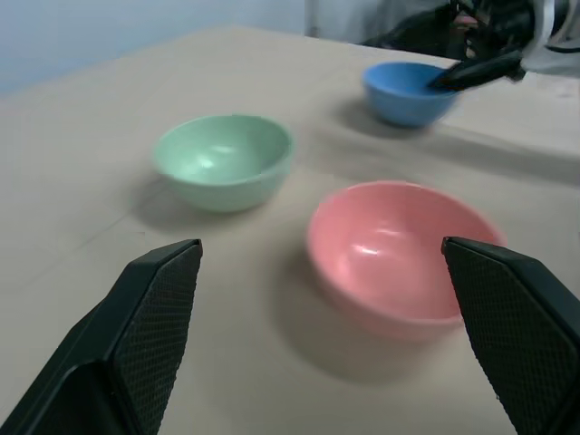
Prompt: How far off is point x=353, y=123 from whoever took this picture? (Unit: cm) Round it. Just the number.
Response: 48

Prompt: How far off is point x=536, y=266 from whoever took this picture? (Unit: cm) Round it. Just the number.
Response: 7

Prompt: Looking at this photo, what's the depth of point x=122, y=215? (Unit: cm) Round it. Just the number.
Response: 34

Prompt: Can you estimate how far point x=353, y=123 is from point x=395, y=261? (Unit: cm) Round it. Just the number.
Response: 25

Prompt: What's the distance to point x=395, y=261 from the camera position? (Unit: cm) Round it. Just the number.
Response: 28

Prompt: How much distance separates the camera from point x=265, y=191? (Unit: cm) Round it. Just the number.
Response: 32

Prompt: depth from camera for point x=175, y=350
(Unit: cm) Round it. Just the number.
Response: 8

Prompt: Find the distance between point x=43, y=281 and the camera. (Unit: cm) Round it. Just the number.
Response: 29

